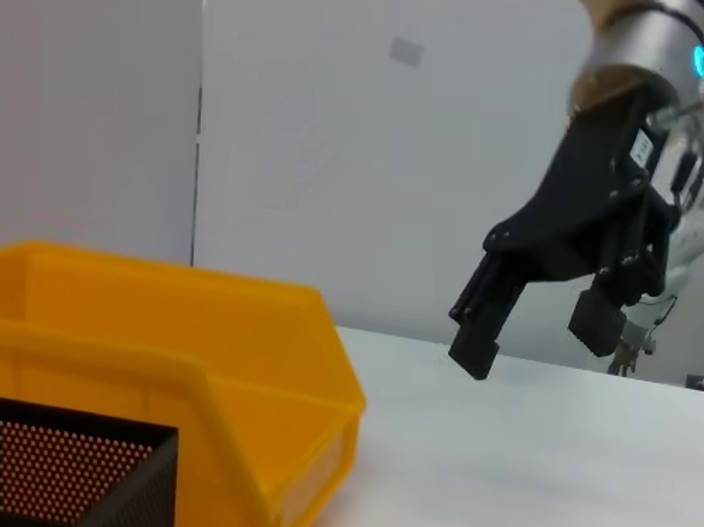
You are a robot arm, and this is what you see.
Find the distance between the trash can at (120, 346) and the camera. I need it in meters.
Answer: 0.358 m
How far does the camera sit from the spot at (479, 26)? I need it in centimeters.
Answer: 78.2 cm
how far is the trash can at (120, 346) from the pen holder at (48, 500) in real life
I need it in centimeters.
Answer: 6.6 cm
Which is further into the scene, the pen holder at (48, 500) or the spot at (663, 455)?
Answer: The spot at (663, 455)
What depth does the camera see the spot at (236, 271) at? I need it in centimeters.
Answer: 88.0 cm
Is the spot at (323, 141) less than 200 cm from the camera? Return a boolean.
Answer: True
